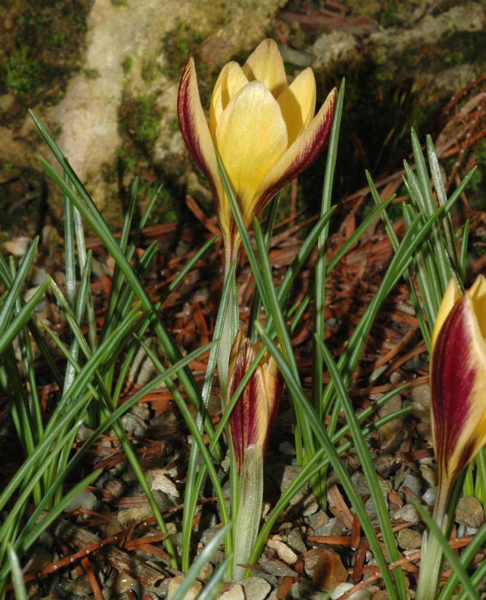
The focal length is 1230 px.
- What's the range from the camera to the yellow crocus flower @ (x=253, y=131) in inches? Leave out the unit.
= 8.8
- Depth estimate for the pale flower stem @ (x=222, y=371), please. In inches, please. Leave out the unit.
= 9.5
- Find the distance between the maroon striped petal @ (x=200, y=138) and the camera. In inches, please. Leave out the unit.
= 8.9
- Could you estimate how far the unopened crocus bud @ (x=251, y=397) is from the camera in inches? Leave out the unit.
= 8.8
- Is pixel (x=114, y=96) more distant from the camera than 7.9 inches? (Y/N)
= Y.
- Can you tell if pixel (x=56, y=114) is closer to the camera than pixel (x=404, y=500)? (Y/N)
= N.
